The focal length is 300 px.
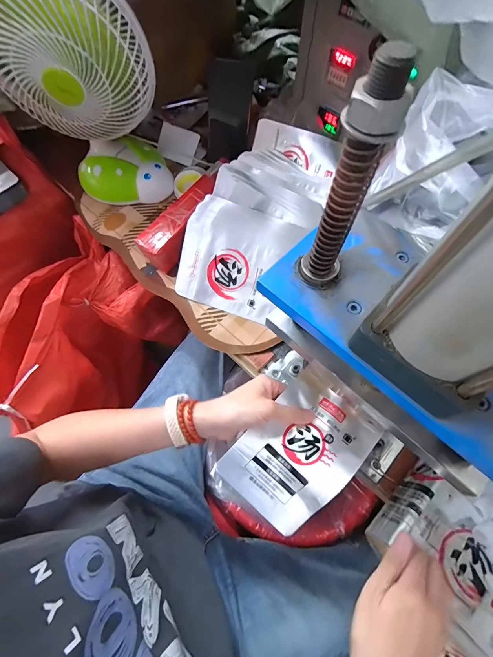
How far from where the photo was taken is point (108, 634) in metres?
0.218

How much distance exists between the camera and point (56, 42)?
13.53 inches

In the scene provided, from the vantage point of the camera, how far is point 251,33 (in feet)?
2.181

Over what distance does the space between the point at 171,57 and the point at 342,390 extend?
2.521 ft

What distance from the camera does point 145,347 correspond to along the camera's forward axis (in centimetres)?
79.8

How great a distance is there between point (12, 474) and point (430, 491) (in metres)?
0.426

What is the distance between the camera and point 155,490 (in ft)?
1.539

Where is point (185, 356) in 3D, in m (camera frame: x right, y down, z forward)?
(-0.111, 0.051, 0.546)

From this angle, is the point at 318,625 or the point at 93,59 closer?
the point at 93,59

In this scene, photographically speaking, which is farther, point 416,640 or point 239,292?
point 239,292

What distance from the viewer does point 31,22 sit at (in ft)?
1.081

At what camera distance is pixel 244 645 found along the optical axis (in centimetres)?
39.8

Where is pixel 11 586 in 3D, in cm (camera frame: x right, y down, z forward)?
(-14.8, 16.3, 18.9)

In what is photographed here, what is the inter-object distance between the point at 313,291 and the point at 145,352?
2.136 feet

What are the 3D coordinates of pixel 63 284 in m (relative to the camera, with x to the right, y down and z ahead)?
(-0.333, -0.080, 0.544)

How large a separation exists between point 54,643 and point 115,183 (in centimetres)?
59.6

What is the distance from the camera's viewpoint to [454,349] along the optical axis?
0.479ft

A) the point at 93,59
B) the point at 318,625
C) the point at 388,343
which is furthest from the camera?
the point at 318,625

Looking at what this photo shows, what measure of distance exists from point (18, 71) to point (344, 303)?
0.485m

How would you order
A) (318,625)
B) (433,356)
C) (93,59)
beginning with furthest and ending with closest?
(318,625), (93,59), (433,356)

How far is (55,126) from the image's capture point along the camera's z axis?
17.64 inches

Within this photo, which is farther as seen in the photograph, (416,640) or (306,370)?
(306,370)

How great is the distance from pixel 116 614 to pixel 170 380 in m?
0.328
